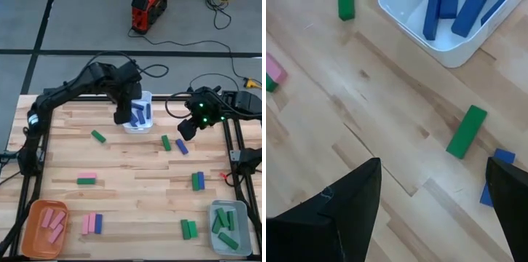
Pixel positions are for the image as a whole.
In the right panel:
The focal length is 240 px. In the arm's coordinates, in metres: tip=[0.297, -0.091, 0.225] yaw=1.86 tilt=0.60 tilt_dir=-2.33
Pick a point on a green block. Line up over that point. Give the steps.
Green block: at (467, 131)
Where the gripper would land: (479, 167)
Gap right in the image ≈ -0.014 m
Gap up in the image ≈ 0.049 m
Image right, in the arm's axes = (cos(yaw), sin(yaw)) = (cos(1.86), sin(1.86)) = (-0.285, 0.958)
Image up, in the arm's axes = (-sin(yaw), cos(yaw)) = (-0.958, -0.285)
Move = gap right × image right + gap up × image up = -0.014 × (-0.285, 0.958) + 0.049 × (-0.958, -0.285) = (-0.043, -0.027) m
Goal = tip + move = (0.297, -0.091) + (-0.043, -0.027) = (0.254, -0.118) m
Distance to move = √((-0.043)² + (-0.027)²) = 0.051 m
Lined up before the move (within 0.02 m)? 0.051 ≥ 0.02, so no
